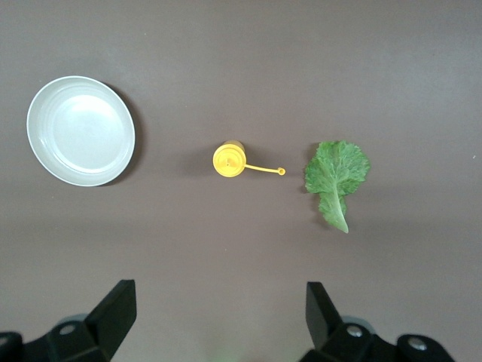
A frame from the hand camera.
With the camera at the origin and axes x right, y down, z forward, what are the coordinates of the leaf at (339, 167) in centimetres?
[17.8, -2.7, 54.0]
